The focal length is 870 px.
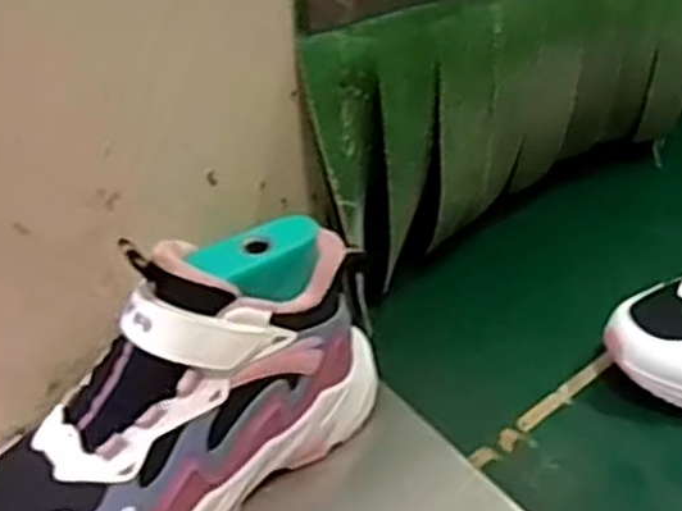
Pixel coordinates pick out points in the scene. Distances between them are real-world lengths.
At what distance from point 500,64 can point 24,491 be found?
14.74 inches

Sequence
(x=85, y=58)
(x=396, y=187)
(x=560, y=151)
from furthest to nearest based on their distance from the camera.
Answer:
1. (x=560, y=151)
2. (x=396, y=187)
3. (x=85, y=58)

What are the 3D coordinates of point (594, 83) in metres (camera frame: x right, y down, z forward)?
(0.204, -0.139, 0.672)

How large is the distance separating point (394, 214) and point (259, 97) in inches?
5.23

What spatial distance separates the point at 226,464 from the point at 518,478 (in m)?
0.18

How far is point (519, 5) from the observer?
57.0 cm

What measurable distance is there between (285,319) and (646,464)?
0.26m

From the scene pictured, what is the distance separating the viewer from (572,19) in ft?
2.02

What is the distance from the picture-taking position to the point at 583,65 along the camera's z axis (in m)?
0.65

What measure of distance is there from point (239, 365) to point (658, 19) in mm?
449

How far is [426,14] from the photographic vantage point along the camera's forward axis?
52.4 centimetres

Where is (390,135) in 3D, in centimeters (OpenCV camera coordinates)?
(3.3, -7.7, 55.1)

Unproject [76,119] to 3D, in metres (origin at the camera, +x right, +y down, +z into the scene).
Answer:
(-0.122, -0.066, 0.445)

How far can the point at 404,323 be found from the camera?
24.53 inches

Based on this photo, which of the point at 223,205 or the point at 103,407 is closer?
the point at 103,407

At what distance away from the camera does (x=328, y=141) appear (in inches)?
20.51

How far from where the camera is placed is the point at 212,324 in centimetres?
44.9

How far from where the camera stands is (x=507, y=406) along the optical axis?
579mm

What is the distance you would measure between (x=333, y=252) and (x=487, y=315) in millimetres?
205

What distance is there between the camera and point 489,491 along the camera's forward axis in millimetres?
503

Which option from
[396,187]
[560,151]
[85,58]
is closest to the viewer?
[85,58]

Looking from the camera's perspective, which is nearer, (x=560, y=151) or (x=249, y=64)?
(x=249, y=64)
